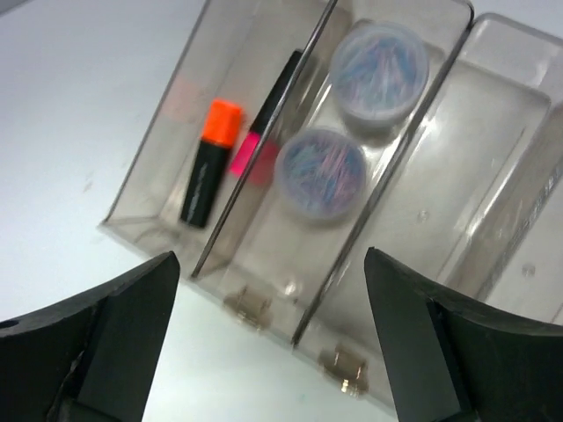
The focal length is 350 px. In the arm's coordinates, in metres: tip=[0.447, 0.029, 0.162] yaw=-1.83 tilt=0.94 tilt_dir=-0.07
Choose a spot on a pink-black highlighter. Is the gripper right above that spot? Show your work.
Pink-black highlighter: pixel (260, 176)
Where the gripper would land: (317, 245)
Offset right in the image ≈ -0.043 m
Offset up in the image ≈ 0.055 m
Image right, in the arm's axes = (cos(yaw), sin(yaw)) = (cos(-1.83), sin(-1.83)) = (-0.256, -0.967)
Image up, in the arm's axes = (-sin(yaw), cos(yaw)) = (0.967, -0.256)
Move = offset right × image right + offset up × image up = -0.043 × (-0.256, -0.967) + 0.055 × (0.967, -0.256) = (0.064, 0.028) m
Target = tip + move = (0.447, 0.029) + (0.064, 0.028) = (0.511, 0.057) m
Length of the move = √(0.064² + 0.028²) = 0.070 m
Lined up (within 0.02 m)? 0.070 ≥ 0.02, so no
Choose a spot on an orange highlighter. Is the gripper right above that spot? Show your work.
Orange highlighter: pixel (222, 127)
Where the gripper would land: (317, 245)
Offset right in the image ≈ -0.071 m
Offset up in the image ≈ 0.093 m
Image right, in the arm's axes = (cos(yaw), sin(yaw)) = (cos(-1.83), sin(-1.83)) = (-0.256, -0.967)
Image up, in the arm's axes = (-sin(yaw), cos(yaw)) = (0.967, -0.256)
Move = offset right × image right + offset up × image up = -0.071 × (-0.256, -0.967) + 0.093 × (0.967, -0.256) = (0.108, 0.045) m
Target = tip + move = (0.447, 0.029) + (0.108, 0.045) = (0.555, 0.074) m
Length of the move = √(0.108² + 0.045²) = 0.117 m
Lined up (within 0.02 m)? 0.117 ≥ 0.02, so no
